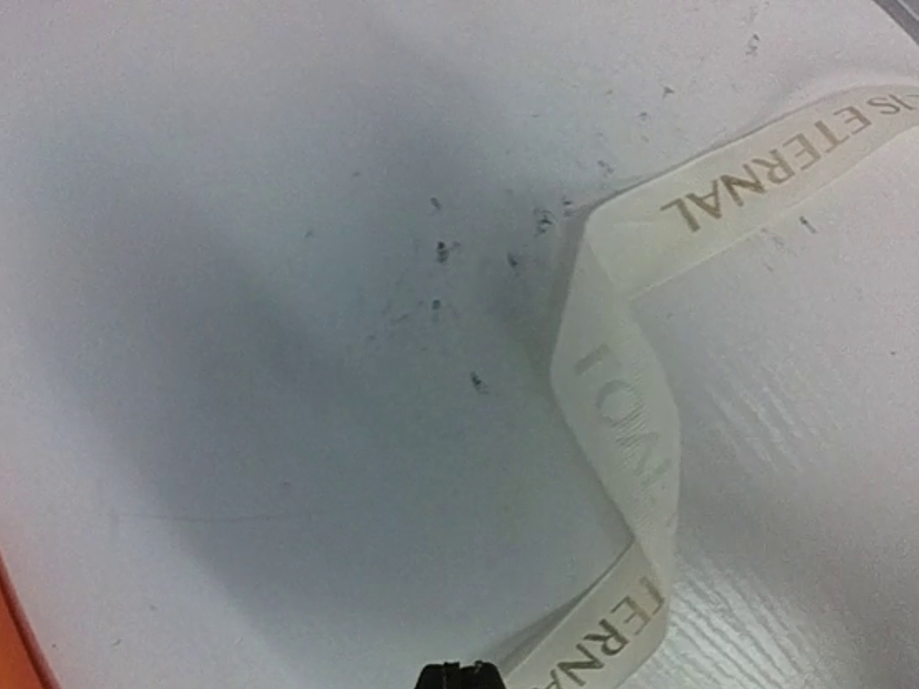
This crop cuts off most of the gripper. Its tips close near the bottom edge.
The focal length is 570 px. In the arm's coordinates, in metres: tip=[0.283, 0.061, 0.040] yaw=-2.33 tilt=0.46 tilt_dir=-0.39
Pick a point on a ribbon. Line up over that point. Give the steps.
Ribbon: at (620, 415)
Going straight down, the gripper lands at: (499, 592)
Error right in the image ≈ 0.029 m
Error up in the image ≈ 0.045 m
Image right, in the arm's axes = (cos(yaw), sin(yaw)) = (cos(-2.33), sin(-2.33)) = (-0.688, -0.725)
Image up, in the arm's axes = (-sin(yaw), cos(yaw)) = (0.725, -0.688)
Move = error right * image right + error up * image up = 0.029 * (-0.688, -0.725) + 0.045 * (0.725, -0.688) = (0.013, -0.052) m
Target = tip + move = (0.283, 0.061) + (0.013, -0.052) = (0.296, 0.009) m
Length of the move = sqrt(0.013^2 + (-0.052)^2) = 0.054 m
Lined up already (within 0.02 m)? 0.054 >= 0.02, so no
